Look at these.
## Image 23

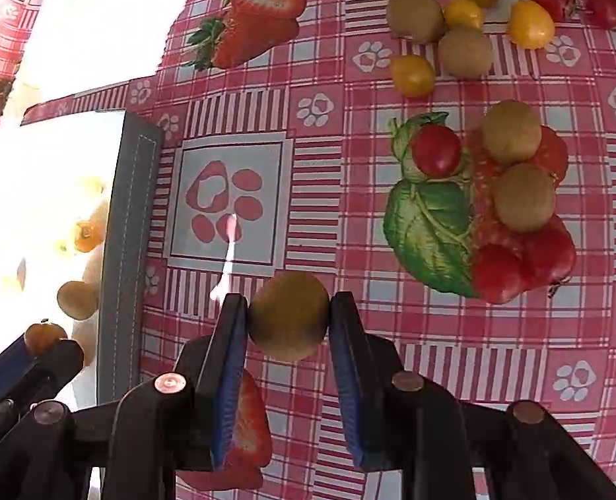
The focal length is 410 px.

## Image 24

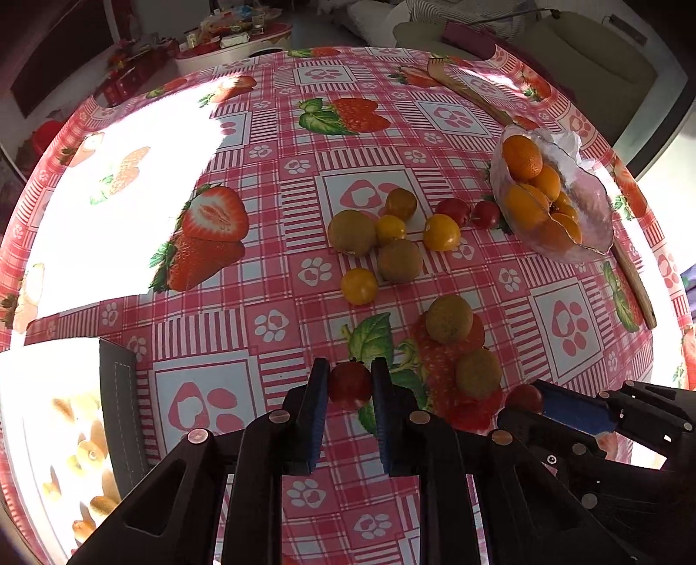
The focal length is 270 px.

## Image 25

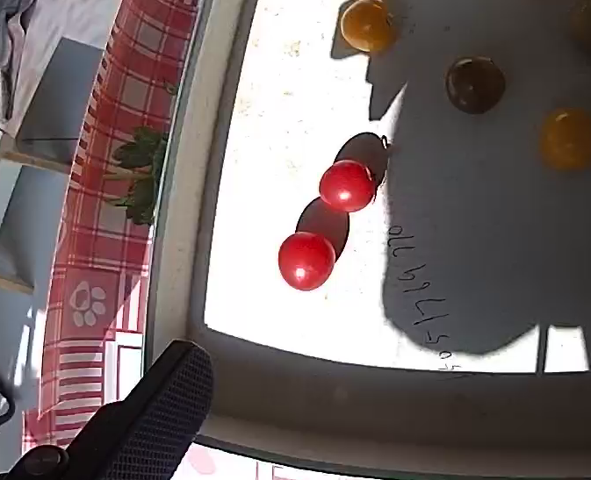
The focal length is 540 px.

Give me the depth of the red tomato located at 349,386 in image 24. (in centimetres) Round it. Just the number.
11

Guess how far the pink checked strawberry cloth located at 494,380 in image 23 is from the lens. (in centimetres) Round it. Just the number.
15

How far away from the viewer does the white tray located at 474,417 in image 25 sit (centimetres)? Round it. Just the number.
19

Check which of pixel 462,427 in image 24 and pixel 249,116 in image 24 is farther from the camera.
pixel 249,116 in image 24

